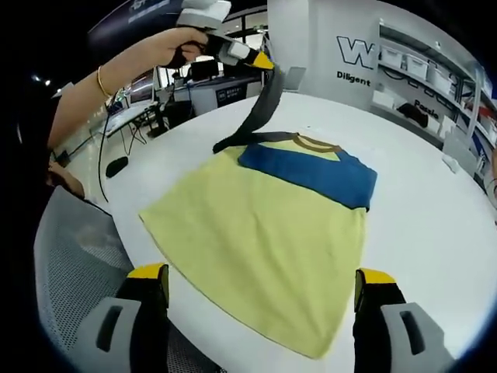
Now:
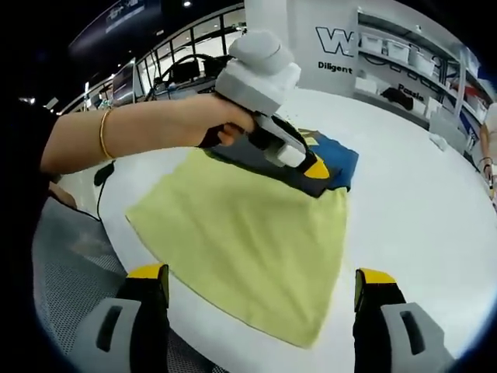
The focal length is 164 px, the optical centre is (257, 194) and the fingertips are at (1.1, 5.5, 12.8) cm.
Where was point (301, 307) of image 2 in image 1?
[315, 320]
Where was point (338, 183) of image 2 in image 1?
[358, 203]
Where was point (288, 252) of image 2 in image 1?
[306, 266]
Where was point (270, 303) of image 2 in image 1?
[285, 315]
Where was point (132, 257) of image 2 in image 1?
[142, 258]
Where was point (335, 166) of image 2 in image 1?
[355, 184]
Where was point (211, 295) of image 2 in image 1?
[226, 304]
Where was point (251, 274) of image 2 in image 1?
[268, 286]
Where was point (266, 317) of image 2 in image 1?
[279, 328]
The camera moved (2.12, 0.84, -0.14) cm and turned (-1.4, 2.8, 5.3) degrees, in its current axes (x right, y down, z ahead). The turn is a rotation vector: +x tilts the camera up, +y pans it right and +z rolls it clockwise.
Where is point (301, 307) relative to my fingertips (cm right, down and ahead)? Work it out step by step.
Same point in image 1: (315, 320)
Lens distortion: too large to triangulate
Estimated depth ≈ 14.4 cm
Right of the camera ≈ 4.8 cm
Down from the camera ≈ 12.3 cm
Offset = (right, down, depth) - fingertips = (4.8, 12.3, 14.4) - (1.1, 5.5, 12.8) = (3.7, 6.8, 1.6) cm
Would the fingertips close on that exact spot? no
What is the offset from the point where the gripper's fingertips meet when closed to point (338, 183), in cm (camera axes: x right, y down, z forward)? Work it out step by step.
Same point in image 1: (358, 203)
Lens distortion: too large to triangulate
Estimated depth ≈ 25.5 cm
Right of the camera ≈ 13.9 cm
Down from the camera ≈ -1.9 cm
Offset = (right, down, depth) - fingertips = (13.9, -1.9, 25.5) - (1.1, 5.5, 12.8) = (12.8, -7.4, 12.7) cm
Would the fingertips close on that exact spot? no
